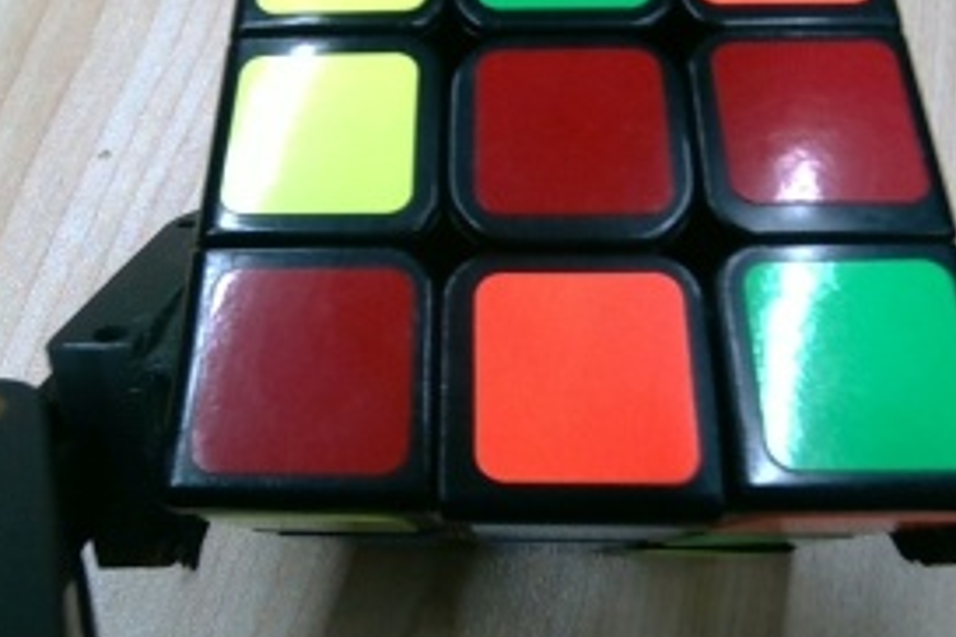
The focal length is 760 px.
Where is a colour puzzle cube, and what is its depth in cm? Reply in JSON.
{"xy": [583, 316], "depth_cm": 6.3}
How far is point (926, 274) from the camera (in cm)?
6.3
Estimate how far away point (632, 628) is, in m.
0.10
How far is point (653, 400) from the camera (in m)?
0.06
